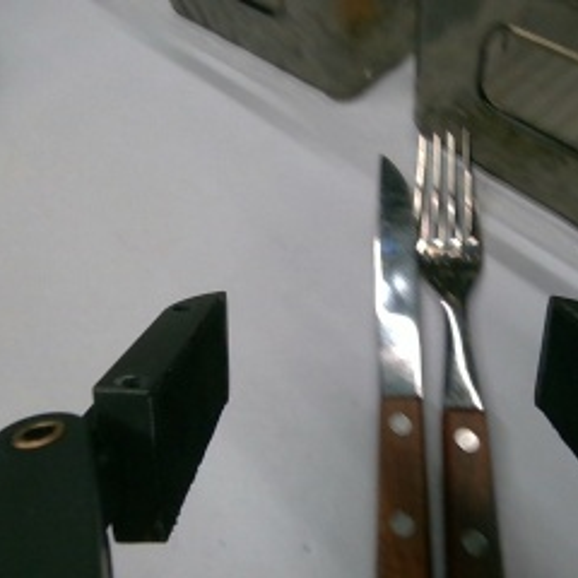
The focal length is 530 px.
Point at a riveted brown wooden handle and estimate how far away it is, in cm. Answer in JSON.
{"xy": [405, 540], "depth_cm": 13.7}
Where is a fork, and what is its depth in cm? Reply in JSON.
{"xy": [446, 246], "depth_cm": 19.3}
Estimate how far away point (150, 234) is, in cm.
21.7
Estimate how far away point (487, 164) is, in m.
0.205
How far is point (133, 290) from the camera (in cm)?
20.3
